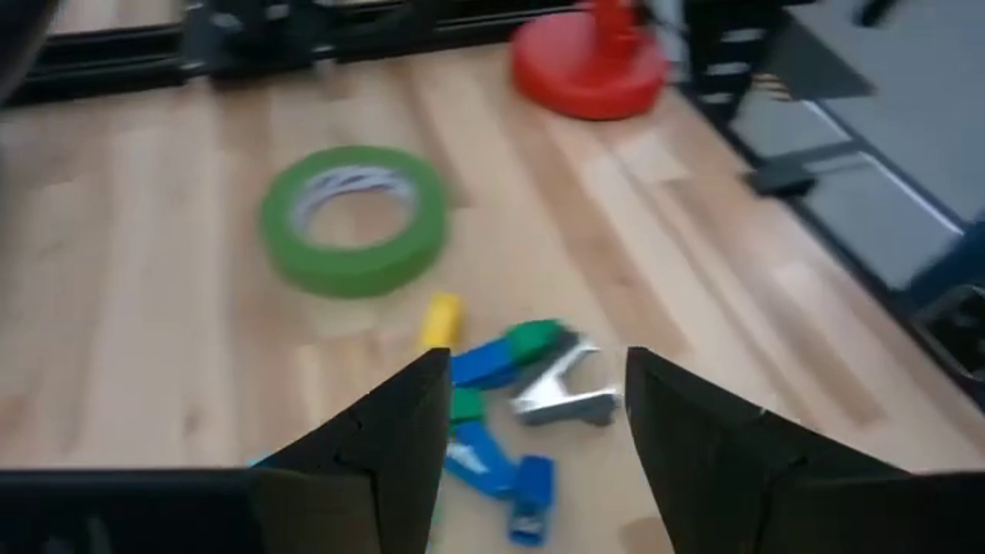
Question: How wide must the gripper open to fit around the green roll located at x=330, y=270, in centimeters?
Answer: 11.5 centimeters

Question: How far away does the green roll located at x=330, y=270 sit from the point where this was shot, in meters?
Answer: 0.293 meters

